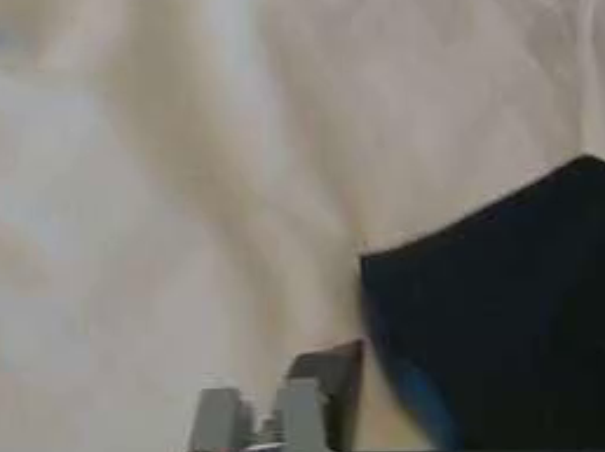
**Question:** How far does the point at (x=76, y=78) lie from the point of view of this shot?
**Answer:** 259 millimetres

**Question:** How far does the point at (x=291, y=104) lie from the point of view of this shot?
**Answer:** 312 millimetres

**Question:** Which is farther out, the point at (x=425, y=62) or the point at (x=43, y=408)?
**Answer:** the point at (x=425, y=62)

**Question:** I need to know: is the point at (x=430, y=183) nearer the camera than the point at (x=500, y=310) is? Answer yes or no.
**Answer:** no

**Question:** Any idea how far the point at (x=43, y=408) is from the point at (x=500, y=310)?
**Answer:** 135 millimetres

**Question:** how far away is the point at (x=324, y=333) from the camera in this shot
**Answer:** 244 millimetres

